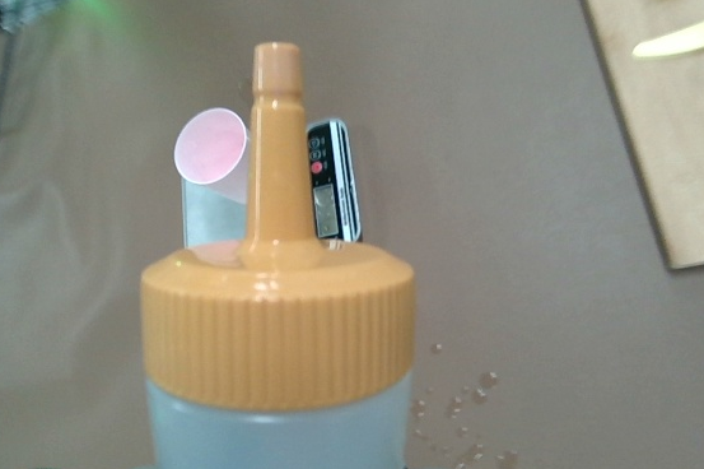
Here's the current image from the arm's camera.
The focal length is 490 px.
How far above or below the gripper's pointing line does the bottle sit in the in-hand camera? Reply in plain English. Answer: Looking through the wrist camera, the vertical separation between the gripper's forward line and the bottle is 5.7 cm up.
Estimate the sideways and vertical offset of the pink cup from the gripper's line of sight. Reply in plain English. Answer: To face the pink cup head-on, the hand should translate 9.9 cm left and 13.4 cm up.
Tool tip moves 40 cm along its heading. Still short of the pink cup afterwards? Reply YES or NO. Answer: NO
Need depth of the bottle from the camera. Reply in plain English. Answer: Looking through the camera, the bottle is about 8.4 cm away.
